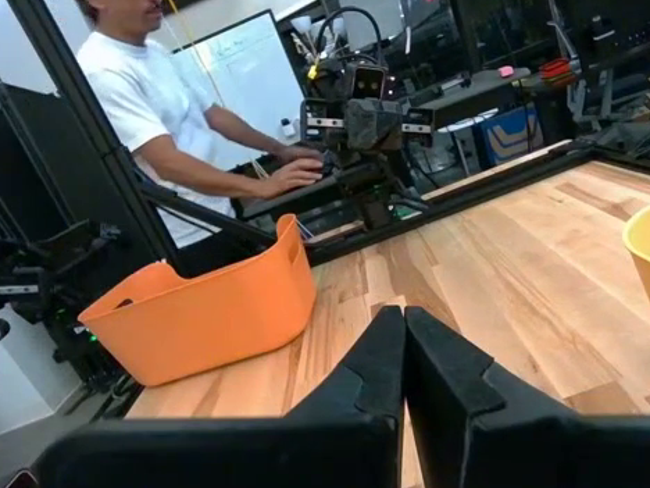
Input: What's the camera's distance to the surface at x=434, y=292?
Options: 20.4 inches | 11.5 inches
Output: 20.4 inches
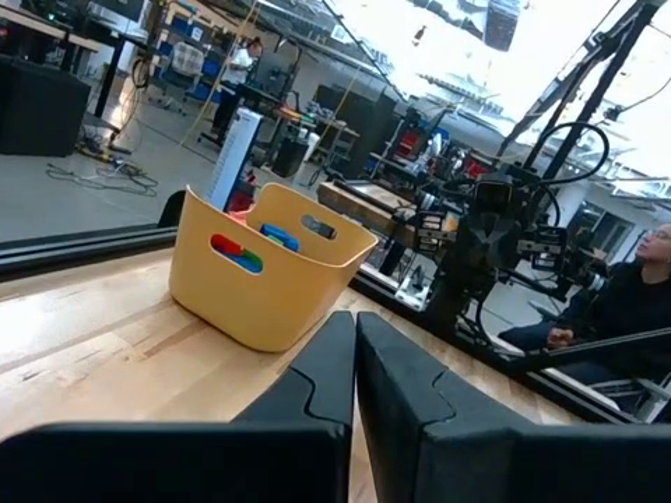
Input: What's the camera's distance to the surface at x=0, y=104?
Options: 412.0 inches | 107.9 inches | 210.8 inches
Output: 107.9 inches
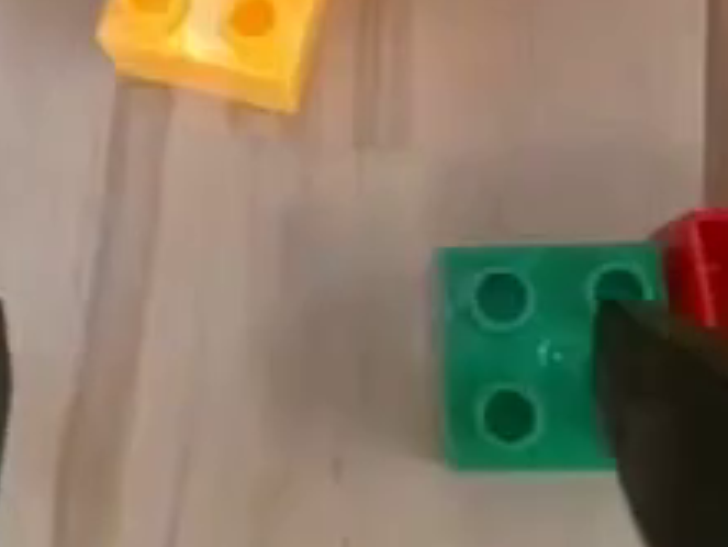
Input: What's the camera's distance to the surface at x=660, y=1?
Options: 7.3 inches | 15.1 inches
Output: 7.3 inches
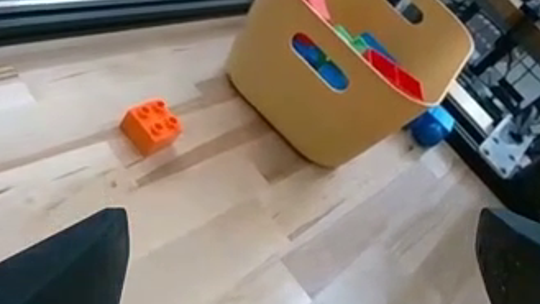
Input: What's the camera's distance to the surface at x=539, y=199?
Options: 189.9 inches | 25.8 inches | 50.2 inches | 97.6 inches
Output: 25.8 inches
